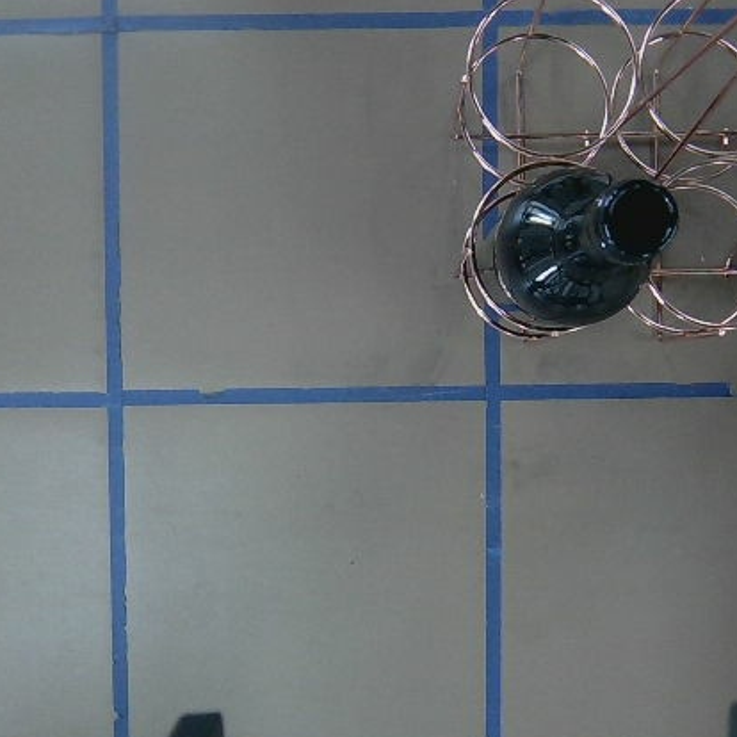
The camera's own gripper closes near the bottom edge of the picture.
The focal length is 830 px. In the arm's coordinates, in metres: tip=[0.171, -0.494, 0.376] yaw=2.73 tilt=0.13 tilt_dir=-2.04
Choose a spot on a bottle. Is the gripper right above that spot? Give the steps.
Bottle: at (593, 225)
Where the gripper would land: (427, 524)
Error right in the image ≈ 0.055 m
Error up in the image ≈ 0.128 m
Image right, in the arm's axes = (cos(yaw), sin(yaw)) = (cos(2.73), sin(2.73)) = (-0.916, 0.400)
Image up, in the arm's axes = (-sin(yaw), cos(yaw)) = (-0.400, -0.916)
Move = error right × image right + error up × image up = 0.055 × (-0.916, 0.400) + 0.128 × (-0.400, -0.916) = (-0.102, -0.095) m
Goal = tip + move = (0.171, -0.494) + (-0.102, -0.095) = (0.069, -0.589) m
Distance to move = √((-0.102)² + (-0.095)²) = 0.139 m
Lined up (within 0.02 m)? 0.139 ≥ 0.02, so no
